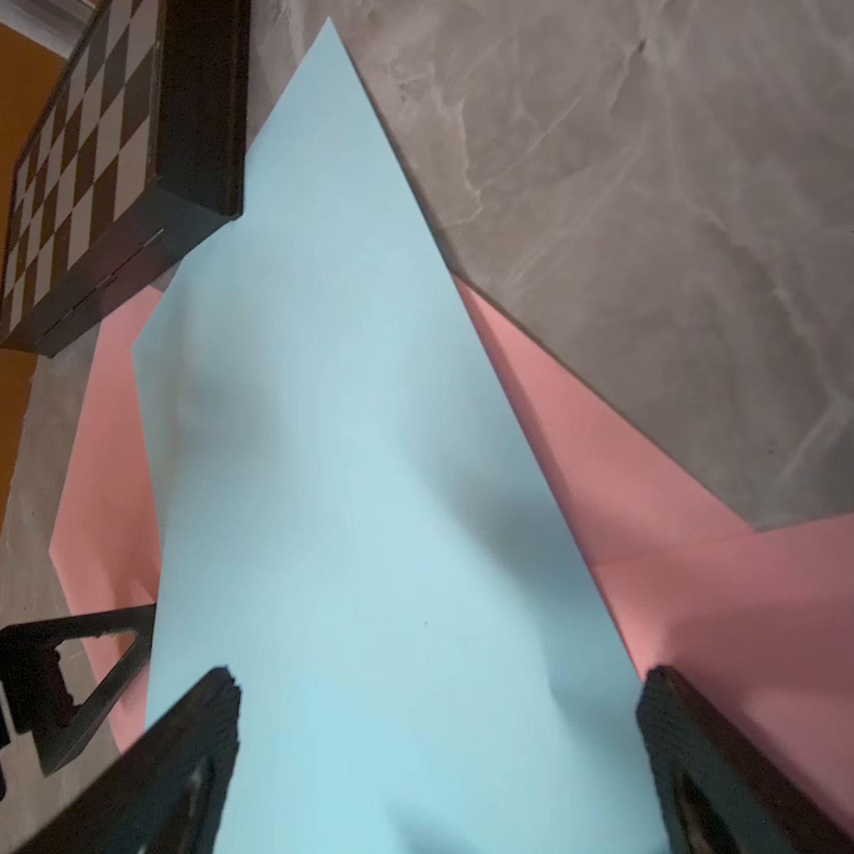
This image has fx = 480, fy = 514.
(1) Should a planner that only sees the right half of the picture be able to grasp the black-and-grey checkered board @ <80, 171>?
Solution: No.
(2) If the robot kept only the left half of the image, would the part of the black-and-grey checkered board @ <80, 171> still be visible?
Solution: Yes.
